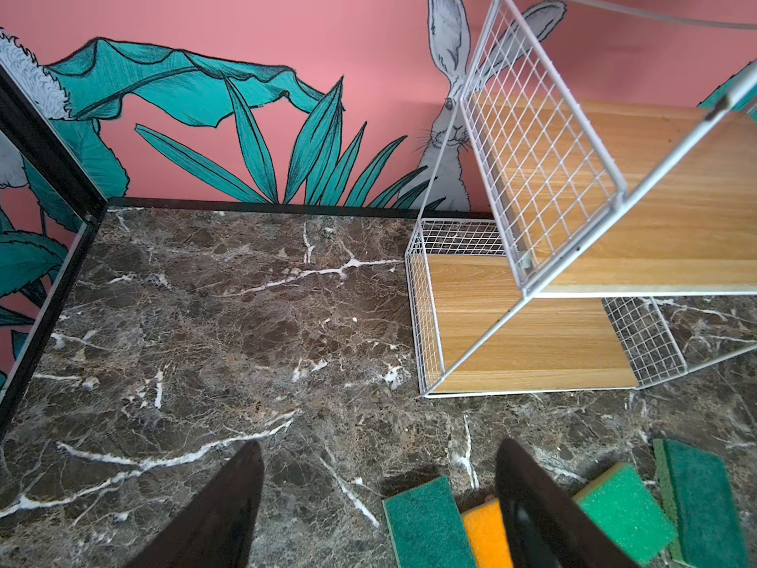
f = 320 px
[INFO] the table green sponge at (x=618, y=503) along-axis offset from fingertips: 13.8 cm.
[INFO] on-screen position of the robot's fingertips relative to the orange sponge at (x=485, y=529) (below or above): Above.
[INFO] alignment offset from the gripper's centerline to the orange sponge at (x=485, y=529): Right by 11.0 cm / down by 26.4 cm.
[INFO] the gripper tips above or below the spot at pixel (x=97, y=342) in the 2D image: Below.
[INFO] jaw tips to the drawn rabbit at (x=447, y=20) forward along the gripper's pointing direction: 36.9 cm.
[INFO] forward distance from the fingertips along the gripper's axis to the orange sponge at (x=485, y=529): 11.3 cm.
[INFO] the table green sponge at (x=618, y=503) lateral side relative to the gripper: Right.
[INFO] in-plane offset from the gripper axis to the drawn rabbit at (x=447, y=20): Right by 8.4 cm / up by 16.4 cm.
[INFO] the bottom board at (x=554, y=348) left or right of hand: Right.
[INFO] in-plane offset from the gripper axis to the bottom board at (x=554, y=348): Right by 24.7 cm / down by 19.1 cm.
